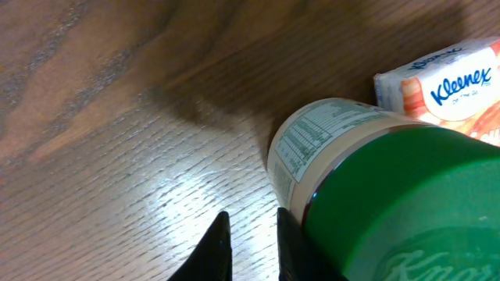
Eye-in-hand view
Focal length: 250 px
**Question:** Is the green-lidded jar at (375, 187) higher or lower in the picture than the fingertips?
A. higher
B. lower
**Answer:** A

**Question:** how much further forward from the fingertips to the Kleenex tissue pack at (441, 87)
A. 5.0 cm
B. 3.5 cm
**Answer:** B

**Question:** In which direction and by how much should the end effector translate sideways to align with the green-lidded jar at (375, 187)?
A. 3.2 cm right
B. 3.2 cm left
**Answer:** A

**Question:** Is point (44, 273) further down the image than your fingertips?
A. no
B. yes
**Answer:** B

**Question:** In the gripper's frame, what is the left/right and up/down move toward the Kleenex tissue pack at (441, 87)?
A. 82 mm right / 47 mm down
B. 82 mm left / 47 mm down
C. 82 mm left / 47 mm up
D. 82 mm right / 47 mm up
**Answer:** D

